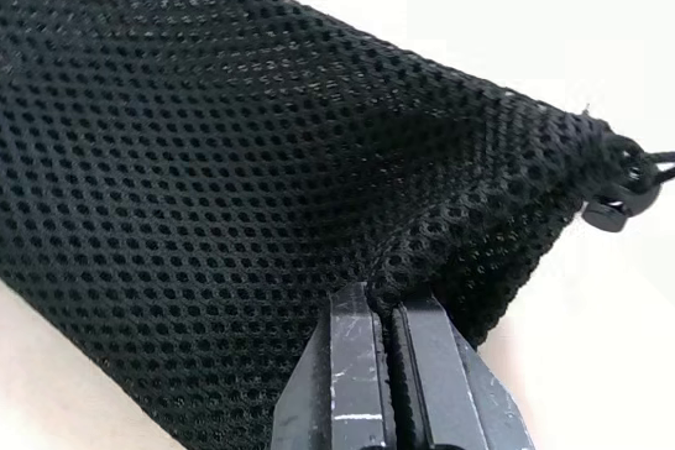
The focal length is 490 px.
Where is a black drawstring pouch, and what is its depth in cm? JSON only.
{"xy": [174, 152], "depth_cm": 11.4}
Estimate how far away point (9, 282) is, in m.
0.11
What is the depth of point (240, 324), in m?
0.10
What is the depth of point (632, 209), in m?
0.09
